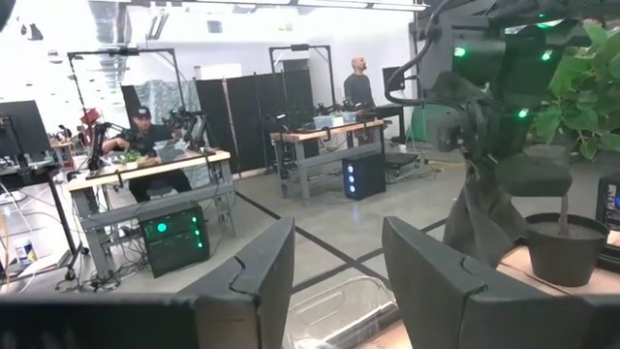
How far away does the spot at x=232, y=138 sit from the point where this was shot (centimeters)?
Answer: around 423cm
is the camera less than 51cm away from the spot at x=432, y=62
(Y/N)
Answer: Y
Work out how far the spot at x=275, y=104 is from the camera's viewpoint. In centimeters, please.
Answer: around 422cm
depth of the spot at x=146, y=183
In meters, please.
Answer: around 2.70m
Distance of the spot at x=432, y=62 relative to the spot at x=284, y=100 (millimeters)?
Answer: around 3978mm
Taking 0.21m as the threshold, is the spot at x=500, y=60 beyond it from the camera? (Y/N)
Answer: Y
